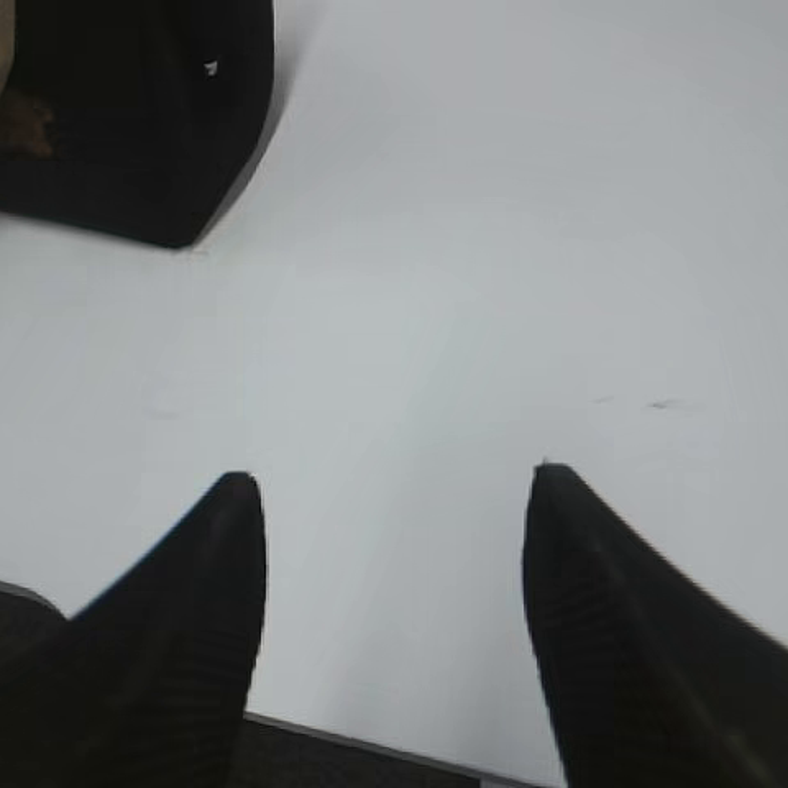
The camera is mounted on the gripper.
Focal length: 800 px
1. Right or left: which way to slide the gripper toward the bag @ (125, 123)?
left
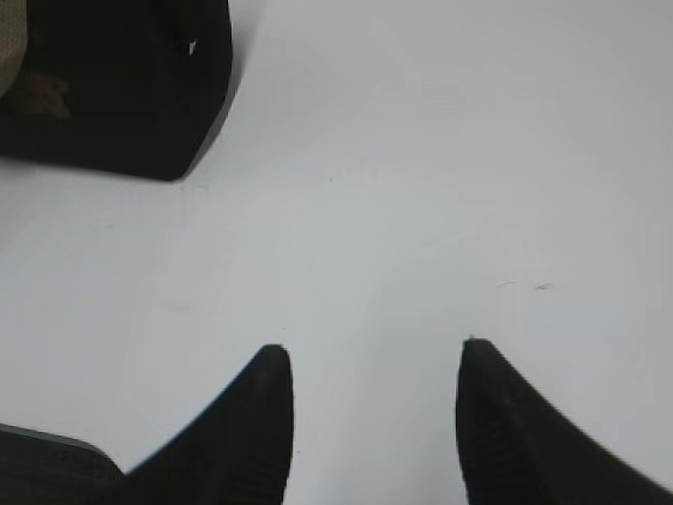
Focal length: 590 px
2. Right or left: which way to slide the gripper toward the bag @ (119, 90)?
left
